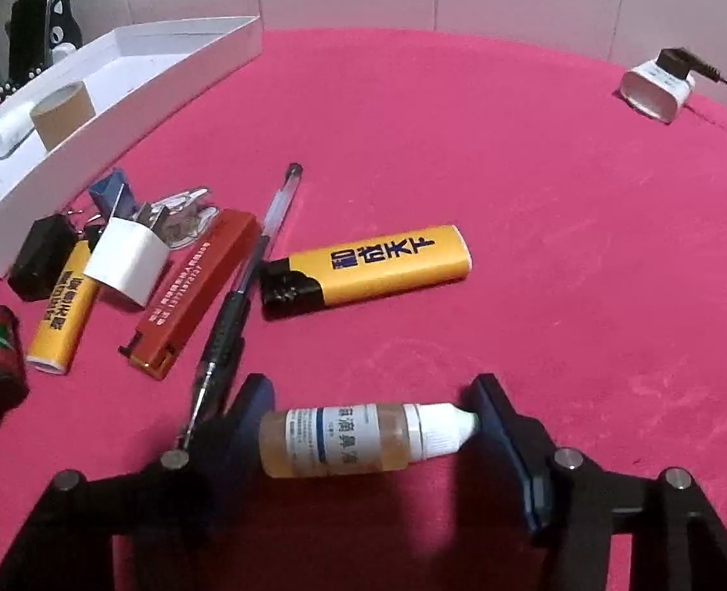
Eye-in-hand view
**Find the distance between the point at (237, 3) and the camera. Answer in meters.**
0.340 meters

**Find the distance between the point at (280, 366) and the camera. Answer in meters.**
0.134 meters

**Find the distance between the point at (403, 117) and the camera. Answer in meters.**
0.227 meters

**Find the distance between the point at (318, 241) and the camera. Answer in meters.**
0.167 meters

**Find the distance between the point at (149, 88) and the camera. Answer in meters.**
0.215 meters

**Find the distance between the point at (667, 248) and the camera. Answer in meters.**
0.155 meters

